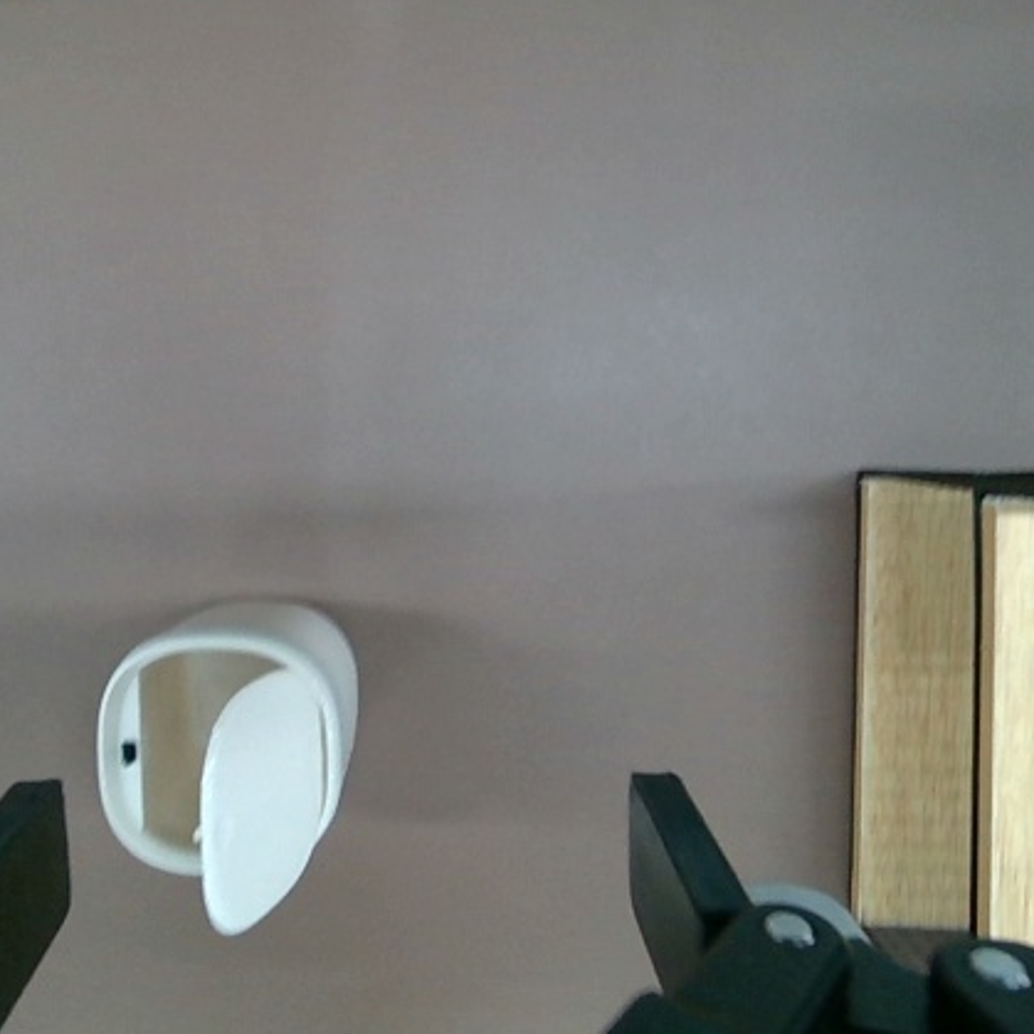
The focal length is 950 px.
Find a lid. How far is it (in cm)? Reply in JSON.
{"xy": [255, 818], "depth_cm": 45.2}
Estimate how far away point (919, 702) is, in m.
0.606
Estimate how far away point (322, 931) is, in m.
0.653
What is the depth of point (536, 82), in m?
0.633
